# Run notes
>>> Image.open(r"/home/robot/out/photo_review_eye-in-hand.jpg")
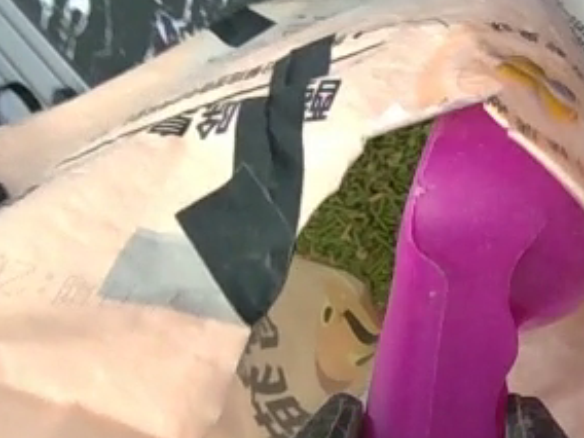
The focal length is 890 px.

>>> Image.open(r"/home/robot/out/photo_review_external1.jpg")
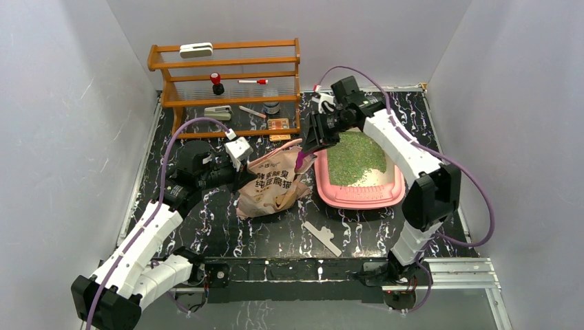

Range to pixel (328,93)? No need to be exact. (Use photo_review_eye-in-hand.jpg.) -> Approximately 19 centimeters
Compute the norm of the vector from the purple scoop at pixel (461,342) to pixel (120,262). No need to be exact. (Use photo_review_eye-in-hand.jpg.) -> Approximately 8 centimeters
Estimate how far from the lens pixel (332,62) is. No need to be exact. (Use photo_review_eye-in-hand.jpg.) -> Approximately 20 centimeters
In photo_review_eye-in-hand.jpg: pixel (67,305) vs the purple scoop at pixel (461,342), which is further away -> Pixel (67,305)
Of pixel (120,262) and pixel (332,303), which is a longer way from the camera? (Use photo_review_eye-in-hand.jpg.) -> Pixel (332,303)
